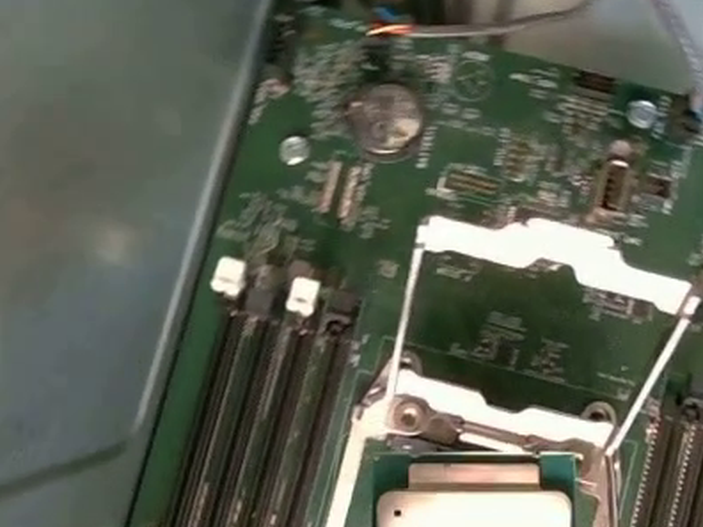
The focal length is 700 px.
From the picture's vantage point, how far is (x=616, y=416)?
187mm

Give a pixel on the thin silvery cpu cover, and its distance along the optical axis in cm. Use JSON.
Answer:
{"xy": [561, 251], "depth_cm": 14.2}

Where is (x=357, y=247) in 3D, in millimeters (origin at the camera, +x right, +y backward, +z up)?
(2, -202, 5)

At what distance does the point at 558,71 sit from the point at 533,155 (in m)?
0.03

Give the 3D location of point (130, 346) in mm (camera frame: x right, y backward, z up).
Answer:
(-54, -181, -21)

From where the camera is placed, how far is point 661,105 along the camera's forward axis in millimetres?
195

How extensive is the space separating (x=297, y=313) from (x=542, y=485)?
0.251ft

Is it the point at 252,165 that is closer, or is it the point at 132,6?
the point at 132,6

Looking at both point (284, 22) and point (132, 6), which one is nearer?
point (132, 6)

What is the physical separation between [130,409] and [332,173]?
8.4cm

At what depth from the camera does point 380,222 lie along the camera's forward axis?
0.662ft

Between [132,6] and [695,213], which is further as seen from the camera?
[695,213]

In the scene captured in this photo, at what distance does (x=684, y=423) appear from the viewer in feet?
0.58

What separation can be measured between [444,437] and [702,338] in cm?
7.7

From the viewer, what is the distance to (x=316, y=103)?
8.19 inches

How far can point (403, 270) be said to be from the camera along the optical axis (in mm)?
199

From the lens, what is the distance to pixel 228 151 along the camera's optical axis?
0.21 meters

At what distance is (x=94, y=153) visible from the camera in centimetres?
14.4
